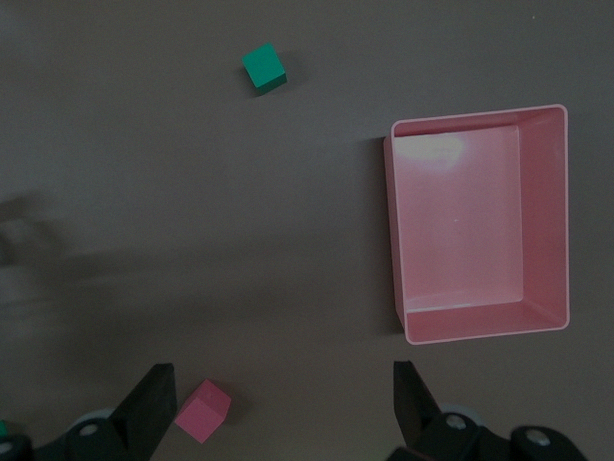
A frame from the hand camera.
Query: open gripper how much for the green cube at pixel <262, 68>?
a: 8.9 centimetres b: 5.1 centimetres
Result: b
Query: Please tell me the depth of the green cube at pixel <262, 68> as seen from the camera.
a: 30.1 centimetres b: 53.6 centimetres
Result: b
